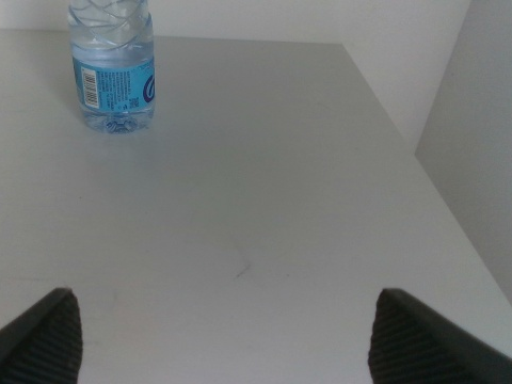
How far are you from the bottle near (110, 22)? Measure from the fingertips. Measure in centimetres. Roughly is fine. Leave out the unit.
30
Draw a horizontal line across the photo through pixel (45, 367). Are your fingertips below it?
no
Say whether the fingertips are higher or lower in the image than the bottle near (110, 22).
lower
